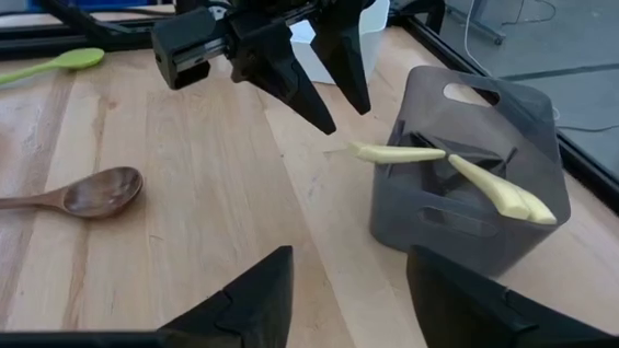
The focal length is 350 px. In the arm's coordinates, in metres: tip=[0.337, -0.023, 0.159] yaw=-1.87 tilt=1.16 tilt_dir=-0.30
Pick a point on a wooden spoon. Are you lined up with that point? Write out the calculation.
Wooden spoon: pixel (92, 198)
Where the gripper would land if lowered vertically: below the image
Offset right in the image ≈ -0.209 m
Offset up in the image ≈ 0.159 m
Image right, in the arm's axes = (cos(yaw), sin(yaw)) = (cos(-1.87), sin(-1.87)) = (-0.295, -0.956)
Image up, in the arm's axes = (-sin(yaw), cos(yaw)) = (0.956, -0.295)
Move = offset right × image right + offset up × image up = -0.209 × (-0.295, -0.956) + 0.159 × (0.956, -0.295) = (0.214, 0.153) m
New position = tip + move = (0.337, -0.023) + (0.214, 0.153) = (0.551, 0.130) m
Distance to move = √(0.214² + 0.153²) = 0.263 m
Lined up (within 0.02 m)? 0.263 ≥ 0.02, so no
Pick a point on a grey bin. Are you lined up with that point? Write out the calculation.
Grey bin: pixel (434, 212)
Where the gripper would land if lowered vertically: below the image
Offset right in the image ≈ 0.076 m
Offset up in the image ≈ 0.112 m
Image right, in the arm's axes = (cos(yaw), sin(yaw)) = (cos(-1.87), sin(-1.87)) = (-0.295, -0.956)
Image up, in the arm's axes = (-sin(yaw), cos(yaw)) = (0.956, -0.295)
Move = offset right × image right + offset up × image up = 0.076 × (-0.295, -0.956) + 0.112 × (0.956, -0.295) = (0.085, -0.106) m
New position = tip + move = (0.337, -0.023) + (0.085, -0.106) = (0.422, -0.129) m
Distance to move = √(0.085² + (-0.106)²) = 0.136 m
Lined up (within 0.02 m)? 0.136 ≥ 0.02, so no
